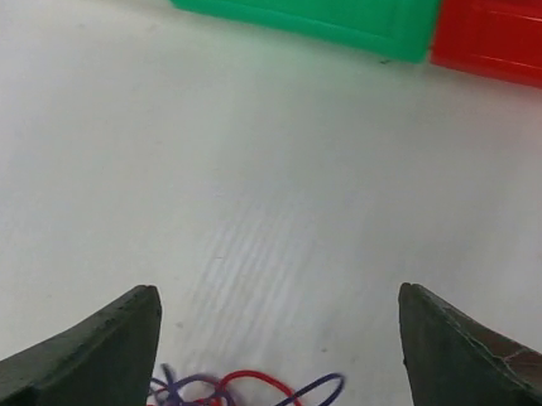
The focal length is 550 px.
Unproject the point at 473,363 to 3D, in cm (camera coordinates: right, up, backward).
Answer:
(3.4, -2.7, -8.9)

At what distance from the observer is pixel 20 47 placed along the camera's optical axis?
0.309 metres

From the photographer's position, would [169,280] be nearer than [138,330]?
No

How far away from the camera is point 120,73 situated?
0.291 meters

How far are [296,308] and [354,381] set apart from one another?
1.61 inches

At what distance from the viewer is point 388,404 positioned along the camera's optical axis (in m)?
0.228

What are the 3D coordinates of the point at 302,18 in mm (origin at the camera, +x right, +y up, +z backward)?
(14, 78, -236)

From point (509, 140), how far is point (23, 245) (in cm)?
24.3

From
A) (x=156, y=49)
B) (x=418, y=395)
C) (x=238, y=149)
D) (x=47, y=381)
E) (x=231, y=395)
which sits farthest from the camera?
(x=156, y=49)

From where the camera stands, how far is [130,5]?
0.976 feet

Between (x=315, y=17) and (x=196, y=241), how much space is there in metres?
0.115

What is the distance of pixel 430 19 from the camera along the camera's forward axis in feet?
0.699

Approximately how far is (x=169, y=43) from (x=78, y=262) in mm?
122

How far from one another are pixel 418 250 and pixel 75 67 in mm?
203

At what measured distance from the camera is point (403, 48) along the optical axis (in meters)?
0.225

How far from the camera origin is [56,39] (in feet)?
1.000

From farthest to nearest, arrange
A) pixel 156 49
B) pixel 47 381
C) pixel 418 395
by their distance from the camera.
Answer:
pixel 156 49 > pixel 418 395 > pixel 47 381

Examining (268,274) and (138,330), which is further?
(268,274)

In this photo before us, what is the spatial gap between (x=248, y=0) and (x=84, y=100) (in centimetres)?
10.8

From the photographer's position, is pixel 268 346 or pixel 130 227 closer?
pixel 268 346

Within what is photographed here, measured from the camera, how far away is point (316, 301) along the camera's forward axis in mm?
244

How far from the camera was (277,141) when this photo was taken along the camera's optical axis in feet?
0.863

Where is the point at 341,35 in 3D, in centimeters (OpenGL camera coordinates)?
(3.0, 7.0, -23.3)
